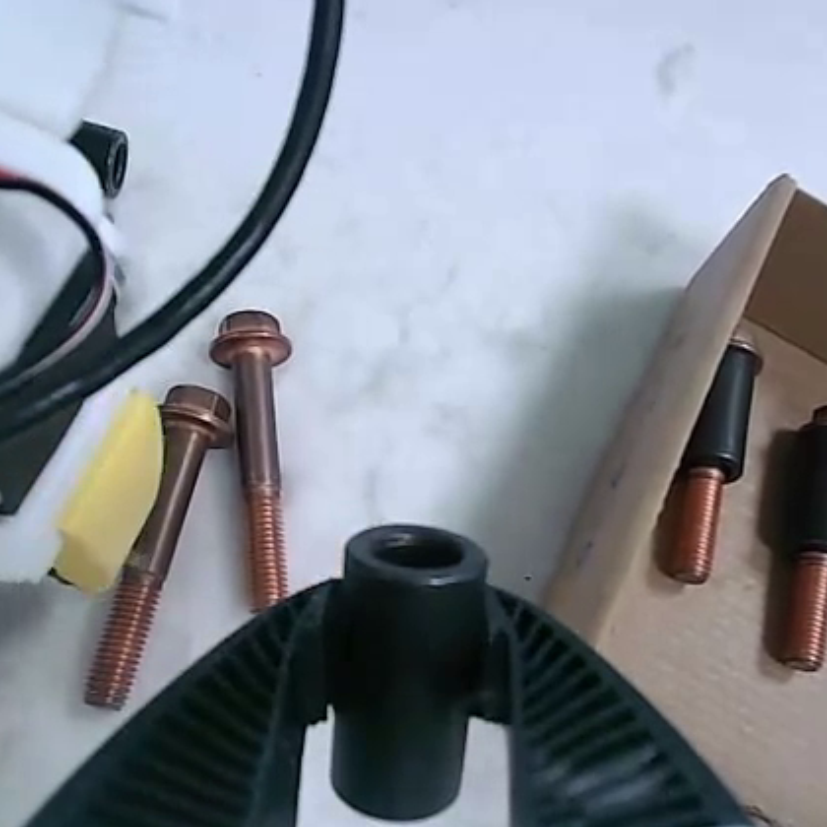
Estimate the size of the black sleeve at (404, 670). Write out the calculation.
True size ≈ 4.2 cm
Endpoints: (395, 820), (414, 526)
Apparent size = √((414 - 395)² + (820 - 526)²) = 295 px
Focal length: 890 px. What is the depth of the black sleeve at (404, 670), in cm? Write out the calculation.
Distance from the camera = focal length × true size / apparent size = 890 × 4.2 / 295 = 12.7 cm
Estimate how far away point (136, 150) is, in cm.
25.0
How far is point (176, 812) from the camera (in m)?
0.09
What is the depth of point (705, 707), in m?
0.23
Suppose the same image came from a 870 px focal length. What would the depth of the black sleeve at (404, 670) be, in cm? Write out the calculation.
Distance from the camera = focal length × true size / apparent size = 870 × 4.2 / 295 = 12.4 cm
